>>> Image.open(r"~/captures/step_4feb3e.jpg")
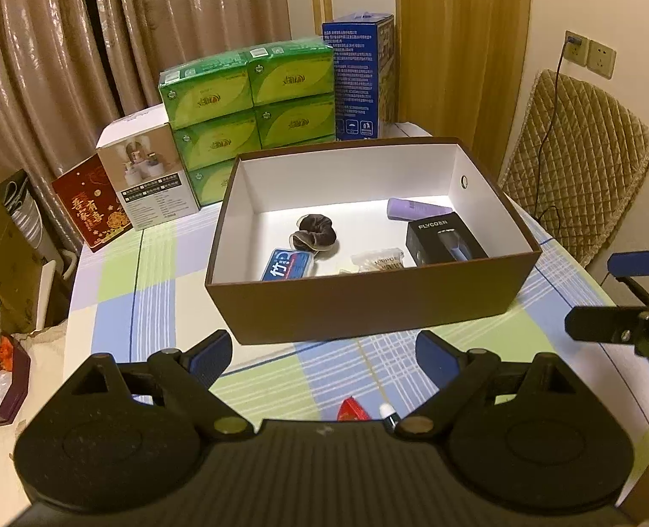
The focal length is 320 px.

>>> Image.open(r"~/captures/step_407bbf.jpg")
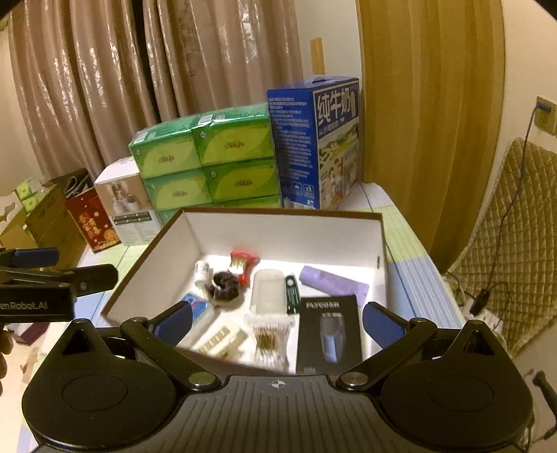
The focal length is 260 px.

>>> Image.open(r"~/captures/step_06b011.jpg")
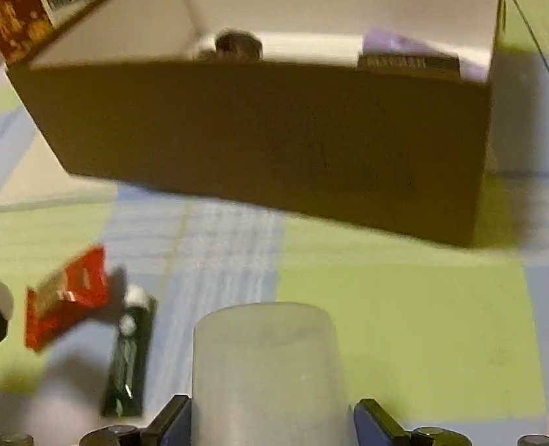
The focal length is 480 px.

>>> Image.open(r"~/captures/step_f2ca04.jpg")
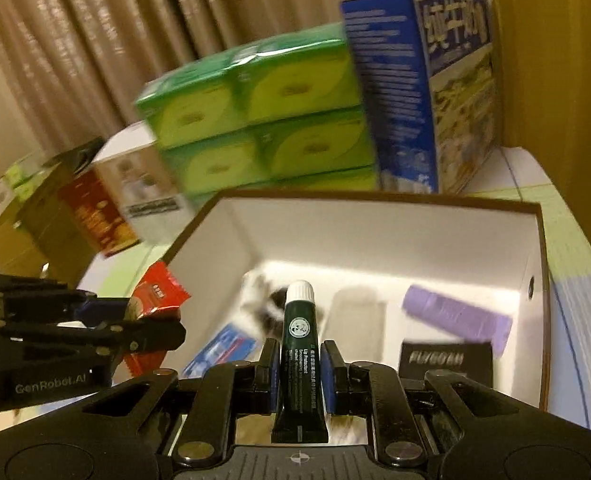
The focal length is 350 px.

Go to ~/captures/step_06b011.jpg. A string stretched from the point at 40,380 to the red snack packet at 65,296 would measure 5.7 cm.
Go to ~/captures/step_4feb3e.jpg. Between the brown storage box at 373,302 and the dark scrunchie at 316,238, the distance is 14.6 cm.
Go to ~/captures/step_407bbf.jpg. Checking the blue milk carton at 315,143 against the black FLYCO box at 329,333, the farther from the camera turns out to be the blue milk carton.
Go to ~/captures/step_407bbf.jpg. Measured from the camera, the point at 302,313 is 32.9 cm away.
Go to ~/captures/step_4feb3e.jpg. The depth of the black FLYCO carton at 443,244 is 38.2 cm.
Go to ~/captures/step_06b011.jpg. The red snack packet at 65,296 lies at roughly 27.7 cm from the camera.
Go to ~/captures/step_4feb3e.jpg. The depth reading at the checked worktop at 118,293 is 41.5 cm.
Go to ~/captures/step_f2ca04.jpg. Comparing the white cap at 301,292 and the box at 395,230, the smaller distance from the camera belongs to the white cap.
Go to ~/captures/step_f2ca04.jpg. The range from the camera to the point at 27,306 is 17.0 cm.
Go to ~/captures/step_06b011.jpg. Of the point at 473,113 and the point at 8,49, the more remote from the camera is the point at 8,49.
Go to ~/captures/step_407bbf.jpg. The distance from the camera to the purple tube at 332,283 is 38.8 cm.
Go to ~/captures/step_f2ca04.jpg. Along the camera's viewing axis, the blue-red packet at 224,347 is 33.7 cm out.
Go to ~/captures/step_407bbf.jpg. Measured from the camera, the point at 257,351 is 32.0 cm away.
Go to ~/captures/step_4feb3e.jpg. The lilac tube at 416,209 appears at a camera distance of 46.0 cm.
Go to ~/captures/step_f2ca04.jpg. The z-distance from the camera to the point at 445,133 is 36.8 cm.
